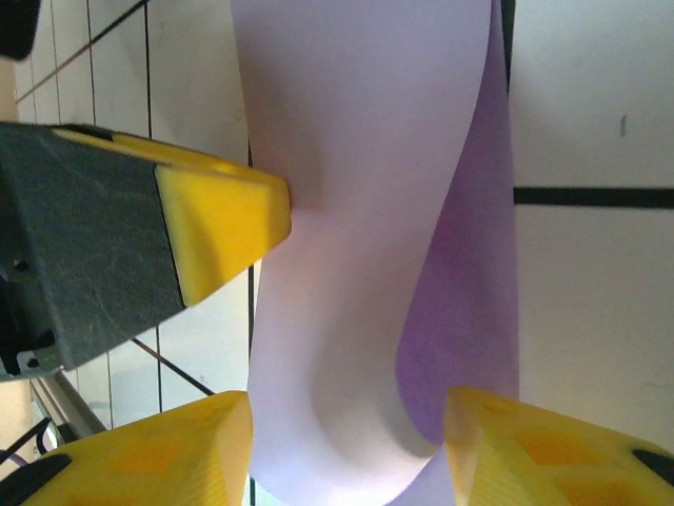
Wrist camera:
Between the point at [192, 484] and the point at [535, 180], which is nearer the lens?
Of the point at [535, 180] and the point at [192, 484], the shallower in depth is the point at [192, 484].
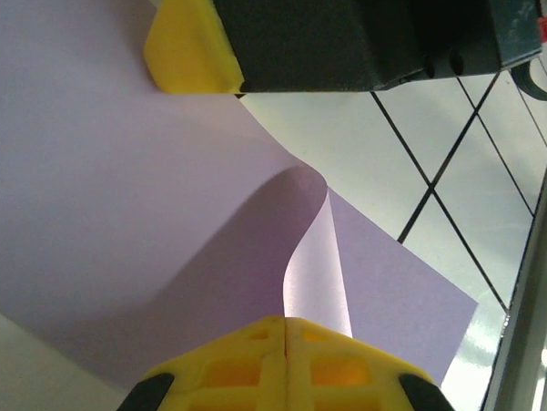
Between the point at [509, 165] and the point at [435, 231], which is nearer the lens?
Of the point at [435, 231] and the point at [509, 165], the shallower in depth is the point at [435, 231].
